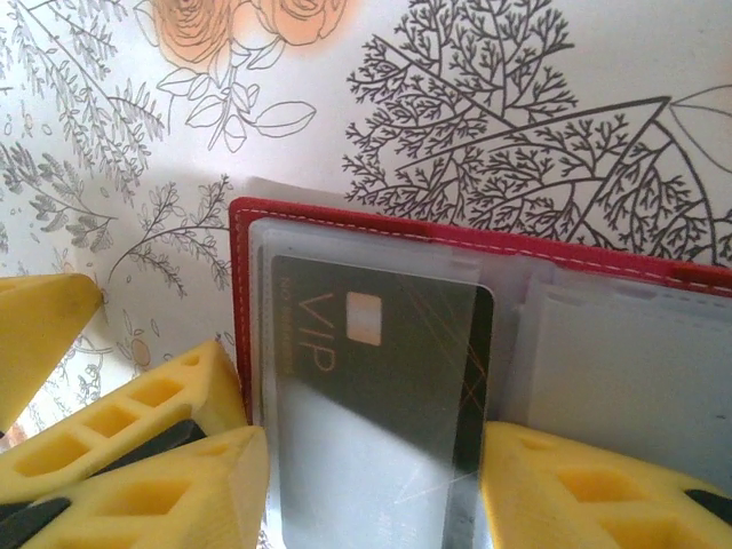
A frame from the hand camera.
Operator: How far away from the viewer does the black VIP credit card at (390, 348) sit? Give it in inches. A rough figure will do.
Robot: 4 inches
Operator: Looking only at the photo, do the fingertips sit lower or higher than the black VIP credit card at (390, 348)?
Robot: lower
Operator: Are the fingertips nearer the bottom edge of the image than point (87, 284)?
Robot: yes
